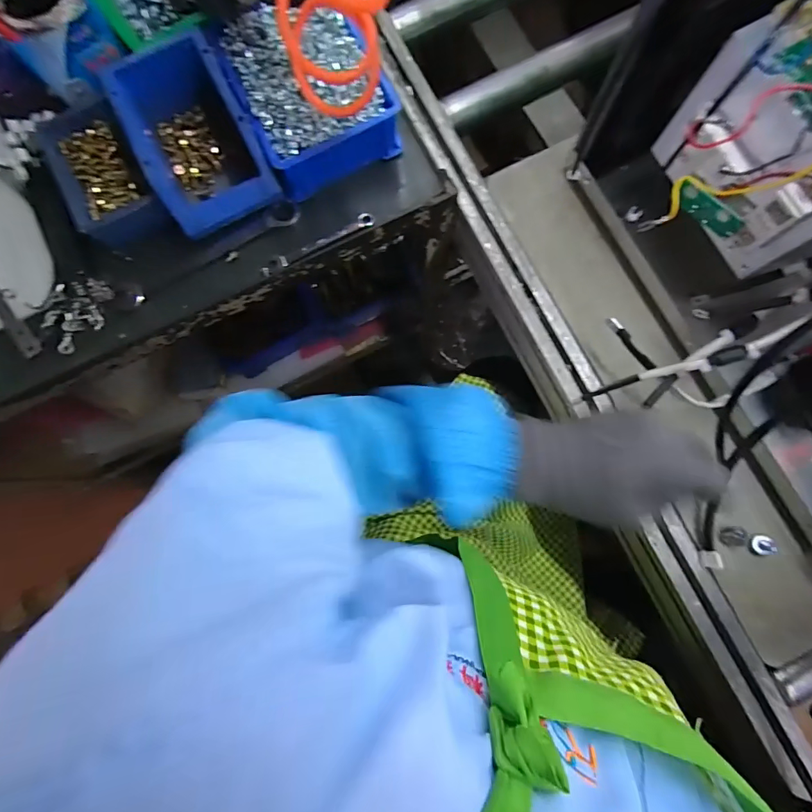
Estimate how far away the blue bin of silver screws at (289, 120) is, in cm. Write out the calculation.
Endpoints: (260, 5), (347, 176)
Actual span ≈ 21.2 cm
Span in pixels = √((347 - 260)² + (176 - 5)²) = 192 px
Focal length ≈ 420 px
Distance = focal length × actual span / span in pixels = 420 × 21.2 / 192 = 46.4 cm
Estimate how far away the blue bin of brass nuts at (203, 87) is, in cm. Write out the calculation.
Endpoints: (149, 48), (234, 223)
Actual span ≈ 21.3 cm
Span in pixels = √((234 - 149)² + (223 - 48)²) = 195 px
Distance = focal length × actual span / span in pixels = 420 × 21.3 / 195 = 45.9 cm
